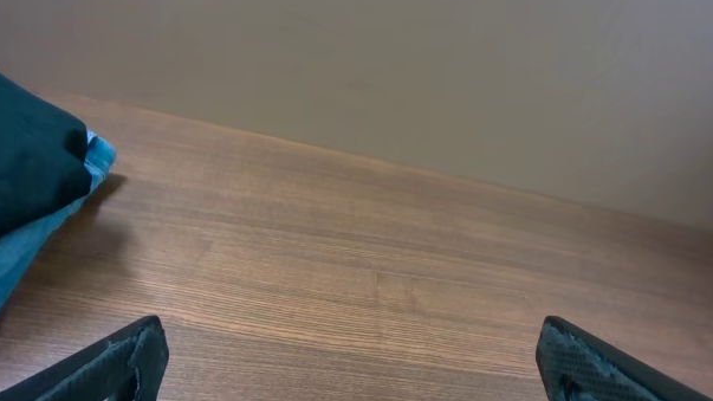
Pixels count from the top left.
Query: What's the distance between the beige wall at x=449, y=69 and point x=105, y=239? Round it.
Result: Approx. 47 cm.
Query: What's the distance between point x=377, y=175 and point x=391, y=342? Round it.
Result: Approx. 30 cm.
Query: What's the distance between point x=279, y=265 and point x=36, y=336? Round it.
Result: Approx. 18 cm.
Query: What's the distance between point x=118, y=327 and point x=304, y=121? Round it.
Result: Approx. 39 cm.
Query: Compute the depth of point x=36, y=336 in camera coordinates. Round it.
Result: Approx. 25 cm.
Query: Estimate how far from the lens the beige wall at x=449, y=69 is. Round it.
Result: Approx. 55 cm.
